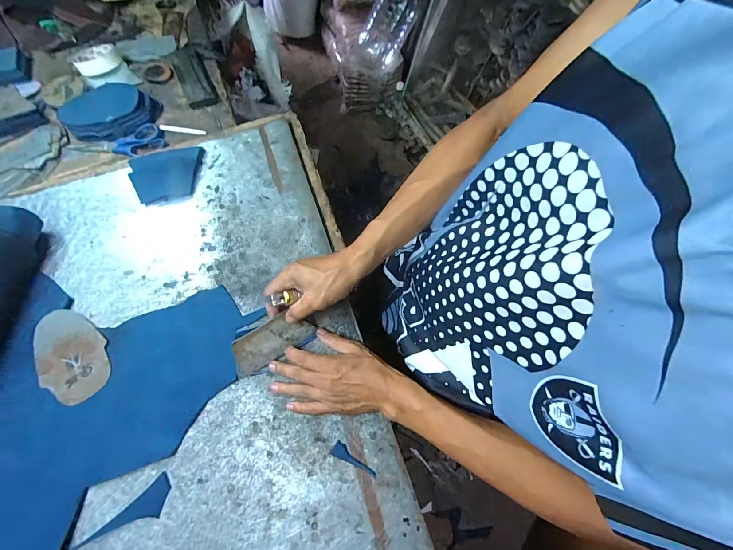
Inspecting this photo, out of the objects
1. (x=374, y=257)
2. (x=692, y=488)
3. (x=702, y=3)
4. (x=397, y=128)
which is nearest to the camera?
(x=702, y=3)

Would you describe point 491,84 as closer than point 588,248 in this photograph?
No

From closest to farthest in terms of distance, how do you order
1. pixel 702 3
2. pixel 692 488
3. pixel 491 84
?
pixel 702 3, pixel 692 488, pixel 491 84

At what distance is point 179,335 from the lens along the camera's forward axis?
47.3cm

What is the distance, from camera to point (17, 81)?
649 mm

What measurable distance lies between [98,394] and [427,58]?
1.837 metres

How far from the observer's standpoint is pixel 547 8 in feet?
3.913

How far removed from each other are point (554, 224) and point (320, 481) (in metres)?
0.395

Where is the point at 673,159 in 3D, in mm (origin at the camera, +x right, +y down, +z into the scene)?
(149, -56, 161)

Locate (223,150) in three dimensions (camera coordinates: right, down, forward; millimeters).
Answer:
(-248, -216, 573)

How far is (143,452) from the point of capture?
1.371 feet

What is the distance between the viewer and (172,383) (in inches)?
17.71

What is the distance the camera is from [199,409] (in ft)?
1.449

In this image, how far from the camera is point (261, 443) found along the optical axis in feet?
1.412

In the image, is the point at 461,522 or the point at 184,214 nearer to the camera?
the point at 184,214

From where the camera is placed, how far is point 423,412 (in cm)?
38.5

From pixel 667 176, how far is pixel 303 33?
231.5 cm

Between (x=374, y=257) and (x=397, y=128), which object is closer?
(x=374, y=257)

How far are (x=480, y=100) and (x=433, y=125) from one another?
0.247m

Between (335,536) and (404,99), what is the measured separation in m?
1.788

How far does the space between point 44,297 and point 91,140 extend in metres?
0.303

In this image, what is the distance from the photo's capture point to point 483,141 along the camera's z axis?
1.173 feet

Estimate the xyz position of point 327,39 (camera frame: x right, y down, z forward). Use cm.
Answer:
(-21.9, -130.4, 183.1)
